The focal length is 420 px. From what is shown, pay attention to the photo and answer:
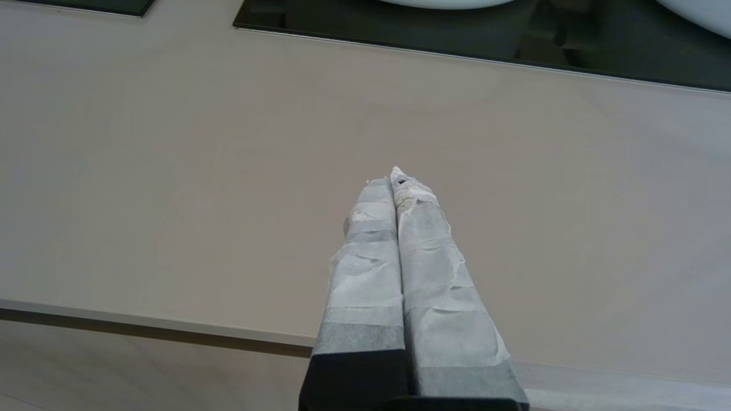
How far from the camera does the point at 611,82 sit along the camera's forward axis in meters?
0.364

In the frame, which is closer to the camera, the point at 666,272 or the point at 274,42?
the point at 666,272

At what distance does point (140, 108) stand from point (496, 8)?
0.335 metres

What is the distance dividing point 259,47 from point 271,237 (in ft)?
0.612

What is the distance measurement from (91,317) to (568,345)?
0.269 meters

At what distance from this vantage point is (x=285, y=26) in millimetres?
371

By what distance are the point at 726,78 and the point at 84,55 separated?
0.559 meters

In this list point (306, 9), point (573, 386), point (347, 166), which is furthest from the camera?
point (306, 9)

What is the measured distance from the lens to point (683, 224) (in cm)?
28.7

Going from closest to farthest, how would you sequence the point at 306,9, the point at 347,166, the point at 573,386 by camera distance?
the point at 573,386 < the point at 347,166 < the point at 306,9

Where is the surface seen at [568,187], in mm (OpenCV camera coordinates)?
(145, -13, 298)

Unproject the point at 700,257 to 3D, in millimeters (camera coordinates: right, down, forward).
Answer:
(221, 34, 273)

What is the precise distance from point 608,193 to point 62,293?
1.172 feet

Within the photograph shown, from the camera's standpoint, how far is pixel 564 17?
0.412m

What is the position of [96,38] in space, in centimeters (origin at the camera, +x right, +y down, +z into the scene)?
(-22.9, -14.2, 34.9)

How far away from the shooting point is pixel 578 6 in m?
0.423

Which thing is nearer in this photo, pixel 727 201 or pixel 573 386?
pixel 573 386

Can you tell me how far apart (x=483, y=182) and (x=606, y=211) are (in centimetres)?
8.7

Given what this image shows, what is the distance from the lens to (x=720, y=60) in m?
0.390

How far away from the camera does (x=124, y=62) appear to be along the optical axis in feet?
1.101

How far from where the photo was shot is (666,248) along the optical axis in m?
0.276

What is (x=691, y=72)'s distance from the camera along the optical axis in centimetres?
37.8

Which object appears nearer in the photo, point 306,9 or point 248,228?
point 248,228
